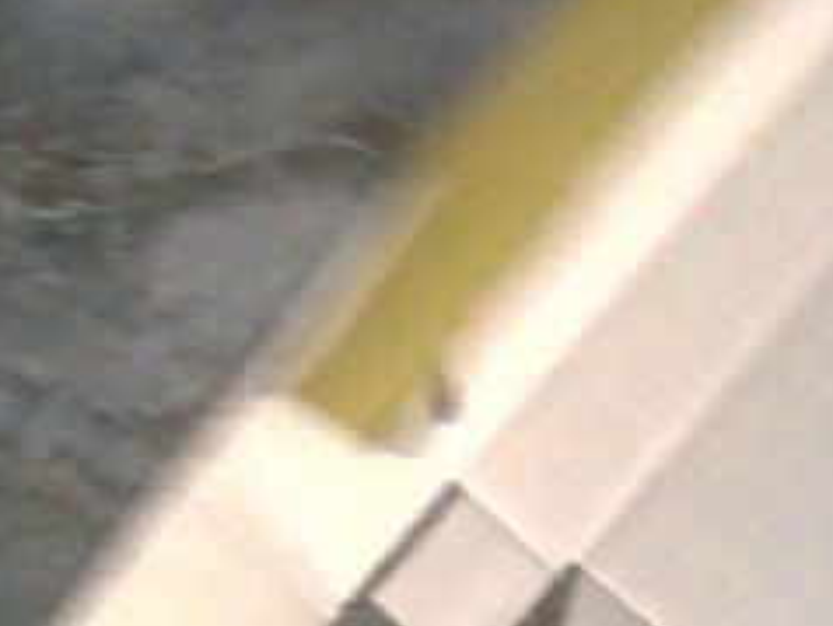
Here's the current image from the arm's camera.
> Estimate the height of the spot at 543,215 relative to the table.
17.2cm.
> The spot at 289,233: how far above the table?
0.0cm.
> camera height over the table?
28.5cm.
